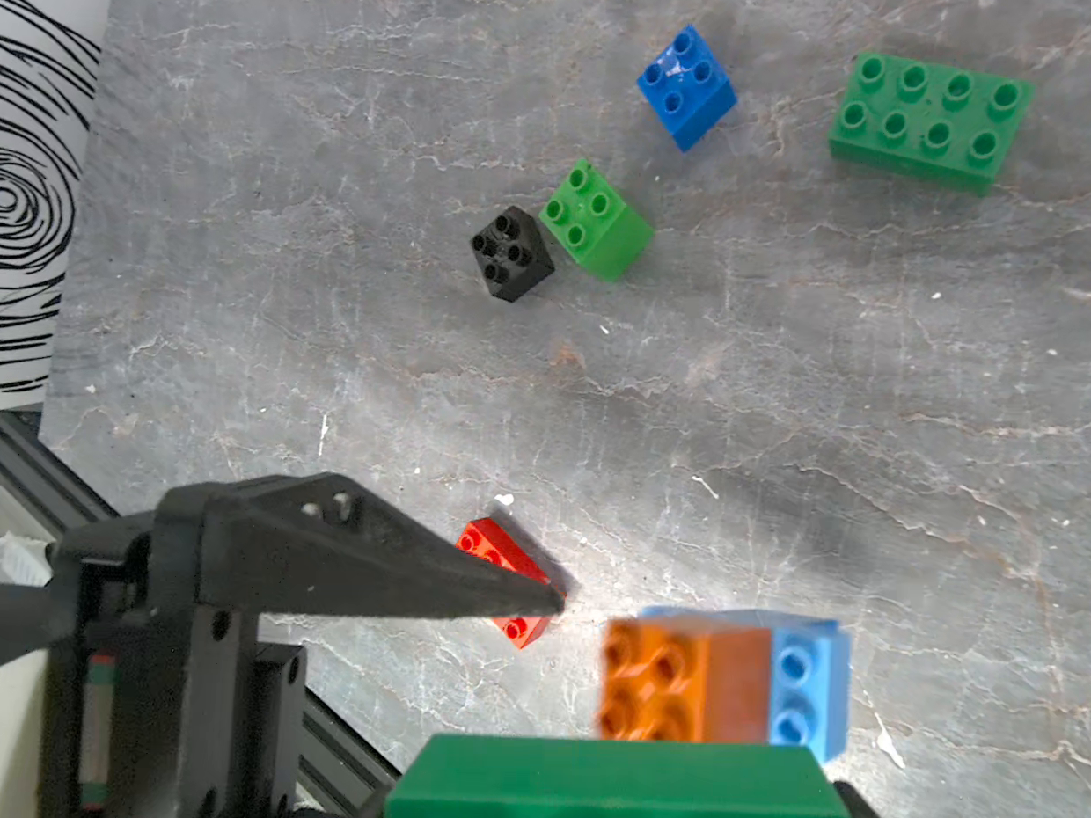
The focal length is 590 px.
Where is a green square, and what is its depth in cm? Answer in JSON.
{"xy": [602, 231], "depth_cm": 26.2}
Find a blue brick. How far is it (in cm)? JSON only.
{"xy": [684, 85], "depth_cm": 26.2}
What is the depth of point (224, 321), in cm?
42.3
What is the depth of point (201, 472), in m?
0.444
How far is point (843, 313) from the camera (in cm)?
25.9
